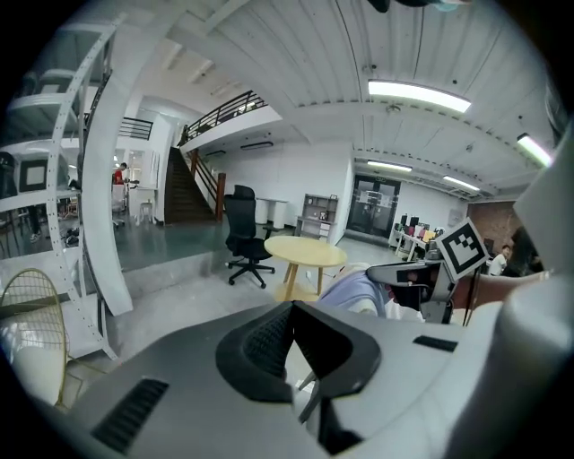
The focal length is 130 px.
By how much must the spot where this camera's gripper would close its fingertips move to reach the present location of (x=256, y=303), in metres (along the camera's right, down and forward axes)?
(-0.344, 0.656, 1.144)

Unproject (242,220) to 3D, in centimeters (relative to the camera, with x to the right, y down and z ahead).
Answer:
(-58.6, -15.0, 163.7)

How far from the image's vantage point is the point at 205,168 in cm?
366.9

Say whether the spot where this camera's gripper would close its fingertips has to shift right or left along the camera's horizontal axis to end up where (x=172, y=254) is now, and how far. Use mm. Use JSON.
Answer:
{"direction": "left", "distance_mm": 1372}

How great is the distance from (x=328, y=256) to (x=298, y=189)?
9.901 ft

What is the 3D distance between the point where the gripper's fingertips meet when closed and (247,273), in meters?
1.814

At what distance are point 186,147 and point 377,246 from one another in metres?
8.414

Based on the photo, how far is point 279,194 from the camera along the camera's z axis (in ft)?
12.570

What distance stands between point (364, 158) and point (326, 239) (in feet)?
8.629

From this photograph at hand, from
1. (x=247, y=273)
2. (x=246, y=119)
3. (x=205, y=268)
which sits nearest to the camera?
(x=205, y=268)

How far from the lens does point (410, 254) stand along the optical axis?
8.538 ft

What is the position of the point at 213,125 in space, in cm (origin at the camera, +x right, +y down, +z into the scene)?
(-273.3, -383.4, 371.8)

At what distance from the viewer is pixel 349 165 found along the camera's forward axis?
9.943 ft

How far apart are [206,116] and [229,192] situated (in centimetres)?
315.4

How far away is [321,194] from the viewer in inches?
129.45

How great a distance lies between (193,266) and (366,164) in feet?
17.042

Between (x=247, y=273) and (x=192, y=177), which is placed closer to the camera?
(x=247, y=273)

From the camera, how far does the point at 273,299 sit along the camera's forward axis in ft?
4.458

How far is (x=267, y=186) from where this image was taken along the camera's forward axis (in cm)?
398.0

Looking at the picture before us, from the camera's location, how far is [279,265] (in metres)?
2.133

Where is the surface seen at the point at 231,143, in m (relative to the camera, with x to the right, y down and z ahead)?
(-2.003, -3.103, 4.008)

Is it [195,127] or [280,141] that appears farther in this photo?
[195,127]

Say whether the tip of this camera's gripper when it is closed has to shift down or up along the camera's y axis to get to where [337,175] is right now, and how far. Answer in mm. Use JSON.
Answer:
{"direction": "up", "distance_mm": 1460}

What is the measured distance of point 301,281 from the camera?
1.767m

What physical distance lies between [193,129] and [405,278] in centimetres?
741.4

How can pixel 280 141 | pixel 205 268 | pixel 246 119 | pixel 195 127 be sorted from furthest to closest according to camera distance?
pixel 195 127
pixel 280 141
pixel 246 119
pixel 205 268
